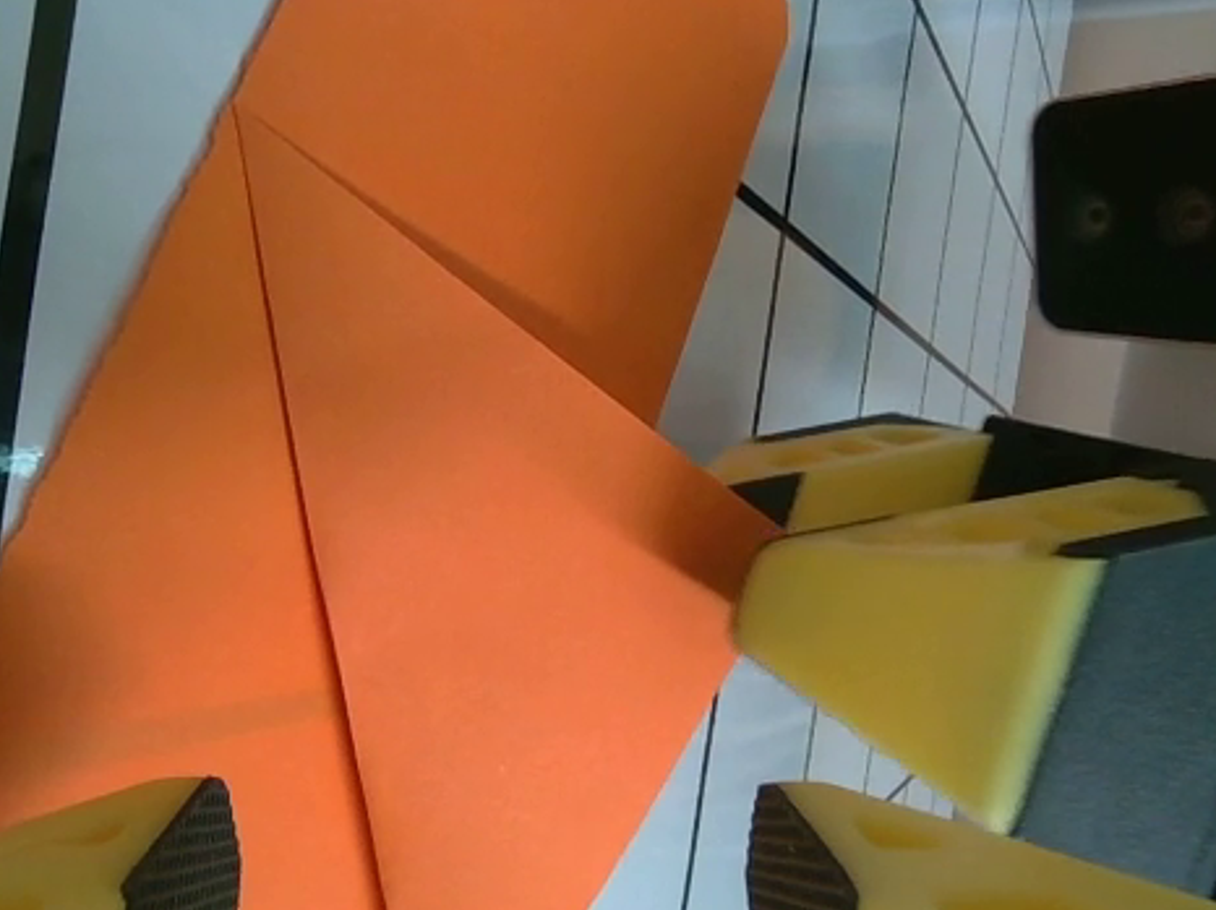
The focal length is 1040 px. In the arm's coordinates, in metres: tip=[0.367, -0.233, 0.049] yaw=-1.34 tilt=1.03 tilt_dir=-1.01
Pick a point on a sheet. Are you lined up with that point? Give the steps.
Sheet: at (457, 342)
Spot straight below the gripper: (193, 723)
Error right in the image ≈ 0.040 m
Error up in the image ≈ 0.041 m
Image right, in the arm's axes = (cos(yaw), sin(yaw)) = (cos(-1.34), sin(-1.34)) = (0.229, -0.973)
Image up, in the arm's axes = (-sin(yaw), cos(yaw)) = (0.973, 0.229)
Move = error right × image right + error up × image up = 0.040 × (0.229, -0.973) + 0.041 × (0.973, 0.229) = (0.049, -0.030) m
New position = tip + move = (0.367, -0.233) + (0.049, -0.030) = (0.416, -0.263) m
Distance to move = √(0.049² + (-0.030)²) = 0.057 m
Lined up (within 0.02 m)? 0.057 ≥ 0.02, so no
